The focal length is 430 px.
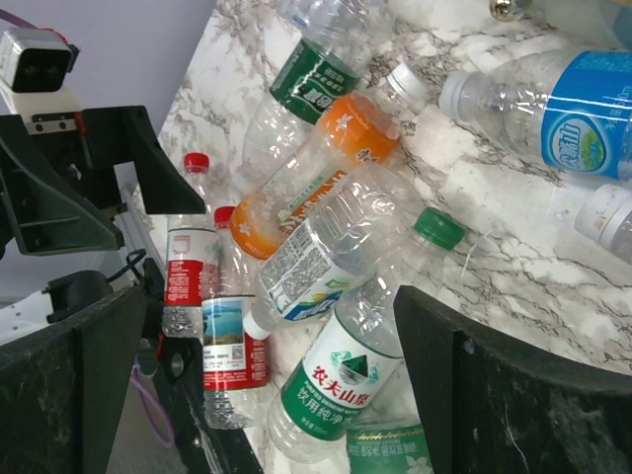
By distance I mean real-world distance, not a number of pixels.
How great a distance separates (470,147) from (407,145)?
5.5 centimetres

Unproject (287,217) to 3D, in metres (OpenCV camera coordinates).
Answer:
(-0.026, -0.017, 0.382)

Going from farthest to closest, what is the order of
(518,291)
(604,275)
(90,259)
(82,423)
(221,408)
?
(90,259) → (221,408) → (518,291) → (604,275) → (82,423)

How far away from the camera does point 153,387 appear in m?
0.599

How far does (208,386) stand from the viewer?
0.410 metres

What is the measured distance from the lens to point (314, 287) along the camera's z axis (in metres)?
0.339

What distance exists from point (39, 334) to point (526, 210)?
0.291 meters

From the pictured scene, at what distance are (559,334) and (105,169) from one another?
1.220 feet

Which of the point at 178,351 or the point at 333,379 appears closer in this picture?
the point at 333,379

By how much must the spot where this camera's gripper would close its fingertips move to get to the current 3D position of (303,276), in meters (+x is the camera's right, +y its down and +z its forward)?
(0.007, 0.012, 0.192)

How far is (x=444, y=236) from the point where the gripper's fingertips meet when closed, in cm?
17.7

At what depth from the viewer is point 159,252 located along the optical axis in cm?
64.3

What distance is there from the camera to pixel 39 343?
8.9cm

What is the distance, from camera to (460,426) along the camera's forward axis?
97 mm

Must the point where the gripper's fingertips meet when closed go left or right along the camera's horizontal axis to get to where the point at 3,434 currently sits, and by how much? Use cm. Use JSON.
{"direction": "left", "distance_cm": 3.8}

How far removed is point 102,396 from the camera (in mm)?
110

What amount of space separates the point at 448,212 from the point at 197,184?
317mm

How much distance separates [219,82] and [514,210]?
436 mm

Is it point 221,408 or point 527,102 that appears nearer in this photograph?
point 527,102

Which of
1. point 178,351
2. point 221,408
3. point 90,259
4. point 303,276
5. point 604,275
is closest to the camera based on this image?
point 604,275

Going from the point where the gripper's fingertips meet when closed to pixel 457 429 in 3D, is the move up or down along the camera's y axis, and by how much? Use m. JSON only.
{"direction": "down", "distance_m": 0.024}

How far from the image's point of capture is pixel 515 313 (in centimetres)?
29.3

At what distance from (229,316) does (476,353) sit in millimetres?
353

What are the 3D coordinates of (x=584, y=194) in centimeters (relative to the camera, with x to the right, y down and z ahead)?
(16.6, -2.7, 27.5)

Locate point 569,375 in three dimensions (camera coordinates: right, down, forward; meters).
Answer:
(0.042, 0.023, 0.073)

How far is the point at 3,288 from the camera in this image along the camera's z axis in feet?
2.414

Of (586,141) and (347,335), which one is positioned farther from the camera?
(347,335)
